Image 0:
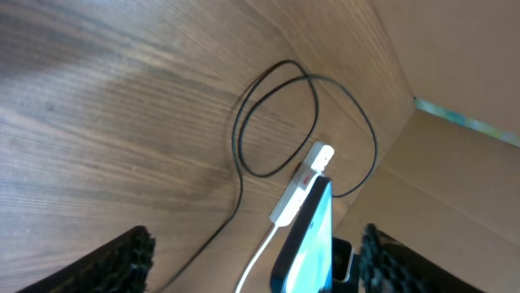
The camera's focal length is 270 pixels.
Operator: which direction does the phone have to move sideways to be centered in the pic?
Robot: Left.
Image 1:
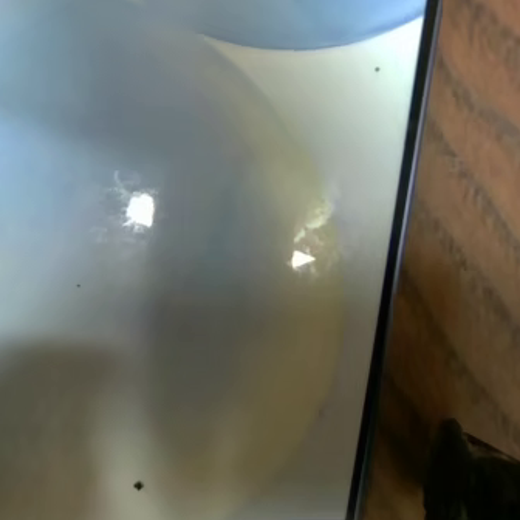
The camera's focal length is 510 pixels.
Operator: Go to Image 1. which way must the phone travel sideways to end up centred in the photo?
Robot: Right.
